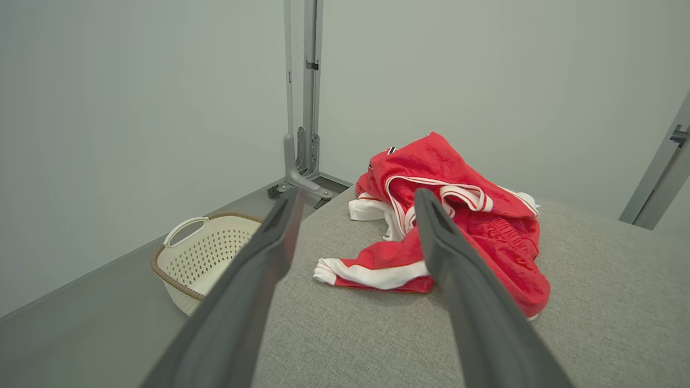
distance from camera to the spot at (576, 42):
57.4 cm.
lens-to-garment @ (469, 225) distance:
30.3 cm.
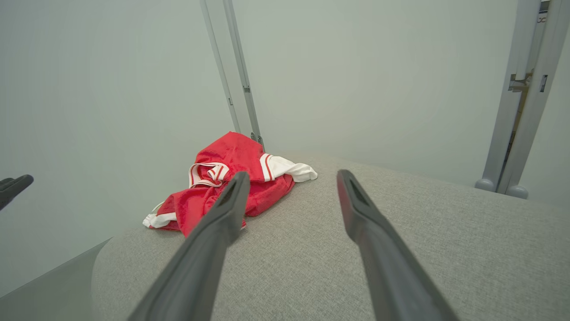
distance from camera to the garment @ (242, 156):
42.6 cm.
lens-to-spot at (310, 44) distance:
77.3 cm.
